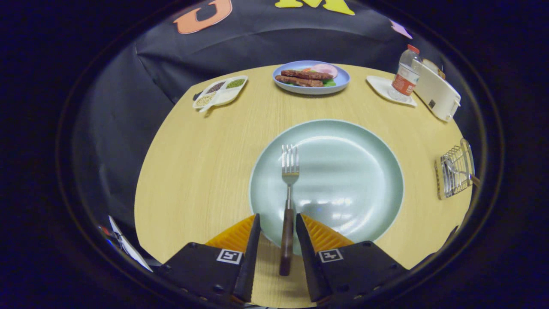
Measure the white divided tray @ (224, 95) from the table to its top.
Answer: I'd say 0.7 in.
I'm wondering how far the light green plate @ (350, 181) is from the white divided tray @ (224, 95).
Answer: roughly 14.9 in
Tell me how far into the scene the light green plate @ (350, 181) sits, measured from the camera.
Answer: That's 7.1 in.
